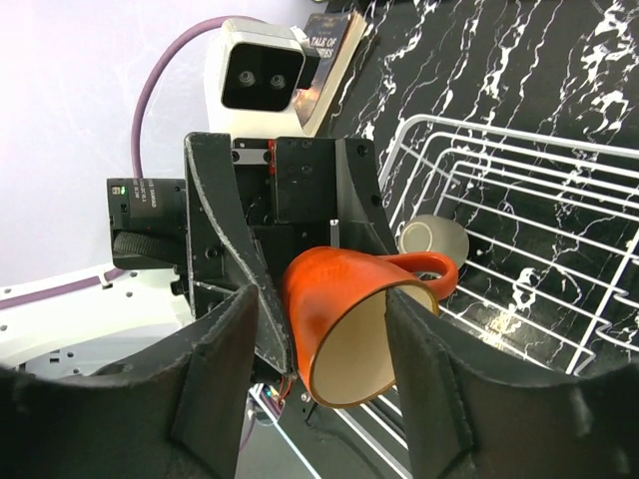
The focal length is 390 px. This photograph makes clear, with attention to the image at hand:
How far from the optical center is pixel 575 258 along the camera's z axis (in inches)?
14.75

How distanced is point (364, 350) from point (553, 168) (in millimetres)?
354

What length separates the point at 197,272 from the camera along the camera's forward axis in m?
0.20

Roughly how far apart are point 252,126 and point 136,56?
0.51 metres

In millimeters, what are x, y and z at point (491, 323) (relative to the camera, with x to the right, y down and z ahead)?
(180, 86, 417)

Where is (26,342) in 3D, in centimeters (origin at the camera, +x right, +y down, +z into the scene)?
(-22.6, 7.5, 29.4)

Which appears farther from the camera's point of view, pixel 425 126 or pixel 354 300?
pixel 425 126

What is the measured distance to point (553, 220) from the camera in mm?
395

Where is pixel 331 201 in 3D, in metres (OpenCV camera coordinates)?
(0.005, -0.026, 0.240)

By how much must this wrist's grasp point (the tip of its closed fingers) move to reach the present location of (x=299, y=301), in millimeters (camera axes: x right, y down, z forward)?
(-8, 4, 6)

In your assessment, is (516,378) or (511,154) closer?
(516,378)

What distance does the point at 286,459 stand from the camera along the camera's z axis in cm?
57.4

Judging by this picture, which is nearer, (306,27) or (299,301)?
(299,301)

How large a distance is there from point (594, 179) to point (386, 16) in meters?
0.42

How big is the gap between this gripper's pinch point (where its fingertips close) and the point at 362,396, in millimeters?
49

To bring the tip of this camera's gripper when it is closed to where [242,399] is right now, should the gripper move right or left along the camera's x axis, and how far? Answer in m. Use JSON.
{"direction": "left", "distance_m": 0.022}

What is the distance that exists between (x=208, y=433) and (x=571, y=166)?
434 millimetres

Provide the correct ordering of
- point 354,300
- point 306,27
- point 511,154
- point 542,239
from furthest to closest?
1. point 306,27
2. point 511,154
3. point 542,239
4. point 354,300

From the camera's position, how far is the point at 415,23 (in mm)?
573

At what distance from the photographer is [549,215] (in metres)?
0.40

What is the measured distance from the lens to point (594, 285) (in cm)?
36.0

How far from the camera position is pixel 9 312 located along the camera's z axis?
0.30 meters

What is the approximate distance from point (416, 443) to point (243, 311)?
58 mm

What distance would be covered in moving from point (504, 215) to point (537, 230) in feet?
0.13

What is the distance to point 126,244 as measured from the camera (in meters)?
0.26

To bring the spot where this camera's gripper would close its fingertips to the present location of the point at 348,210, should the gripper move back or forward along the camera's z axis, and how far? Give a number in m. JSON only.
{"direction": "forward", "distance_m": 0.080}

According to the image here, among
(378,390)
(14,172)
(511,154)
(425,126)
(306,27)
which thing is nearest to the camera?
(378,390)
